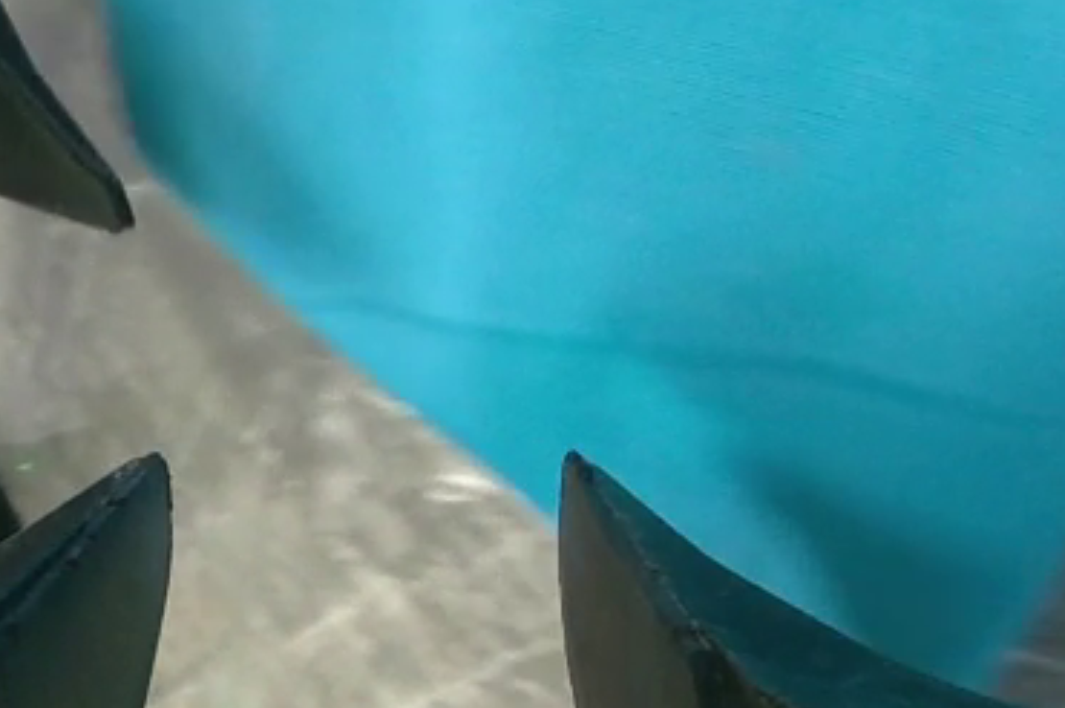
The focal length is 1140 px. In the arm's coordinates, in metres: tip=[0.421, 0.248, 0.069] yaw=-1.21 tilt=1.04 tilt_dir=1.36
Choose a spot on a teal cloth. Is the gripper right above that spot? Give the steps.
Teal cloth: at (744, 79)
Spot straight below the gripper: (645, 389)
Error right in the image ≈ 0.015 m
Error up in the image ≈ 0.050 m
Image right, in the arm's axes = (cos(yaw), sin(yaw)) = (cos(-1.21), sin(-1.21)) = (0.353, -0.936)
Image up, in the arm's axes = (-sin(yaw), cos(yaw)) = (0.936, 0.353)
Move = error right * image right + error up * image up = 0.015 * (0.353, -0.936) + 0.050 * (0.936, 0.353) = (0.052, 0.004) m
New position = tip + move = (0.421, 0.248) + (0.052, 0.004) = (0.473, 0.252) m
Length of the move = sqrt(0.052^2 + 0.004^2) = 0.052 m
Lined up (within 0.02 m)? 0.052 >= 0.02, so no
